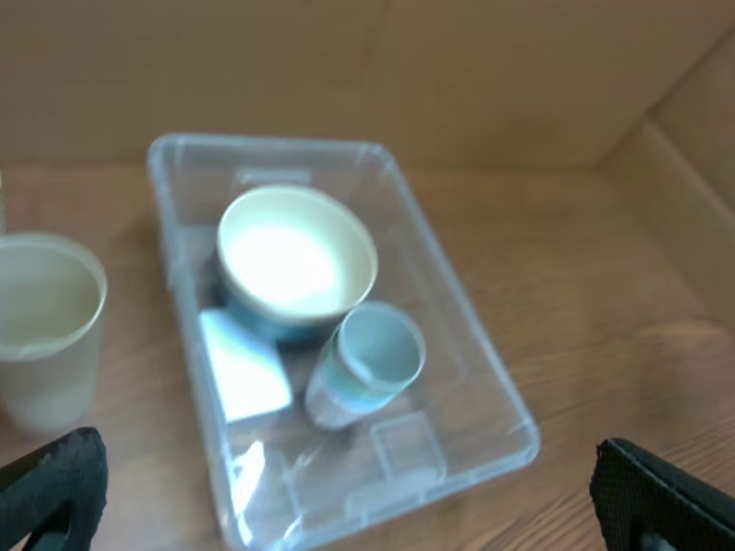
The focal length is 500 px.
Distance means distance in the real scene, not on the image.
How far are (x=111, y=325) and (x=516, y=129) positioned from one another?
70.9 centimetres

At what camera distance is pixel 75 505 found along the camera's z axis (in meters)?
0.083

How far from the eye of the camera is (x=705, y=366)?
0.835 metres

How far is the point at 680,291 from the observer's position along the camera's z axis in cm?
94.4

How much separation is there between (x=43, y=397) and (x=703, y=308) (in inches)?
41.01

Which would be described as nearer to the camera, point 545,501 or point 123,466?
point 123,466

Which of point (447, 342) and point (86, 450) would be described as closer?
point (86, 450)

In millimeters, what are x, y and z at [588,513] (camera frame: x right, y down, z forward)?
(256, 276, 580)

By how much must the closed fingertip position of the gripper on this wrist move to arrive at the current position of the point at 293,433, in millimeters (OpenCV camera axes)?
(-71, 125, 401)

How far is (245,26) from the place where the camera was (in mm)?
530

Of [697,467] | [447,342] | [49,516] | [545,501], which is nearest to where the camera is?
[49,516]

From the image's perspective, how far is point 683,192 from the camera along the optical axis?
971 millimetres

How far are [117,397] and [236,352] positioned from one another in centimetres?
12.0

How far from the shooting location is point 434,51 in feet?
2.147

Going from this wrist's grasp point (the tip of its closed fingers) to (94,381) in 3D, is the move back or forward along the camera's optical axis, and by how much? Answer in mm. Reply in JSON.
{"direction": "forward", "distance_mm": 309}

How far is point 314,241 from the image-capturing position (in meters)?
0.575

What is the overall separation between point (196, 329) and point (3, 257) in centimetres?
13.7

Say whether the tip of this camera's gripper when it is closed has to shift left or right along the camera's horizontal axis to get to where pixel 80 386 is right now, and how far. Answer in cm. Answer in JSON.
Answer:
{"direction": "left", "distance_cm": 21.6}

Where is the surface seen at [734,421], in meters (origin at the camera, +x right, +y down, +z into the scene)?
(0.566, 0.226, 0.780)

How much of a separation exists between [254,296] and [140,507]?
20.3cm

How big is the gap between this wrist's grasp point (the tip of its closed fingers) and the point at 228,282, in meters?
0.395

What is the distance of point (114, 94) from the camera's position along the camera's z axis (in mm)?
536

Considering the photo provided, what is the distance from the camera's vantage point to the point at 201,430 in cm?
46.5

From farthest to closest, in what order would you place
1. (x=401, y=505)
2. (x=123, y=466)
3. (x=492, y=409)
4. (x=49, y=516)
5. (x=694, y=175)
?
(x=694, y=175)
(x=492, y=409)
(x=123, y=466)
(x=401, y=505)
(x=49, y=516)

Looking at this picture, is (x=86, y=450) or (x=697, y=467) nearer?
(x=86, y=450)

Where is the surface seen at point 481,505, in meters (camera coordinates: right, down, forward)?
(0.121, 0.246, 0.533)

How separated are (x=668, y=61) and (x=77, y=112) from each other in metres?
0.924
